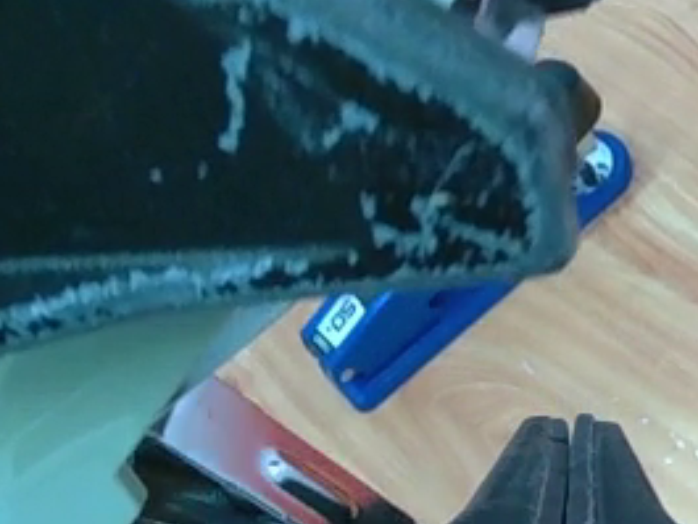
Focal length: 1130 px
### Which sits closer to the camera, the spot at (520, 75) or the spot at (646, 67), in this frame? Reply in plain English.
Looking at the spot at (520, 75) and the spot at (646, 67), what sits nearer the lens is the spot at (520, 75).

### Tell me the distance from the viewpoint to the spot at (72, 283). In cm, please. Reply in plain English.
The image puts the spot at (72, 283) at a depth of 7.8 cm.

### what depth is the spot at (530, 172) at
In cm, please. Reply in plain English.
The spot at (530, 172) has a depth from the camera of 6.4 cm.

